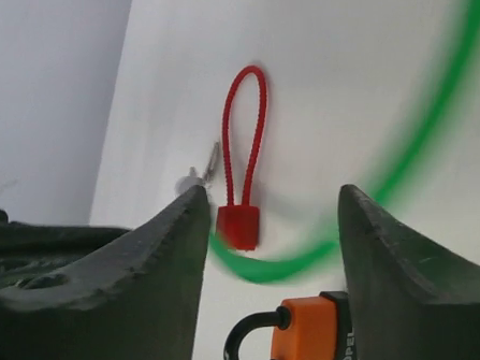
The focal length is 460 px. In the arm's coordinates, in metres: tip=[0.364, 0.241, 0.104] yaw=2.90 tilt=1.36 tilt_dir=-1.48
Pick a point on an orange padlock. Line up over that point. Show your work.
Orange padlock: pixel (313, 344)
Spot straight below the gripper: (457, 214)
Offset right in the picture ≈ -0.064 m
Offset up in the picture ≈ -0.057 m
Picture right, in the arm's axes = (cos(yaw), sin(yaw)) = (cos(2.90), sin(2.90)) = (-0.971, 0.239)
Picture up, in the arm's axes = (-sin(yaw), cos(yaw)) = (-0.239, -0.971)
Move = offset right × picture right + offset up × picture up = -0.064 × (-0.971, 0.239) + (-0.057) × (-0.239, -0.971) = (0.076, 0.040) m
Target = tip + move = (0.364, 0.241) + (0.076, 0.040) = (0.440, 0.281) m
Distance to move = √(0.076² + 0.040²) = 0.086 m
Lined up before the move (within 0.02 m)? 0.086 ≥ 0.02, so no
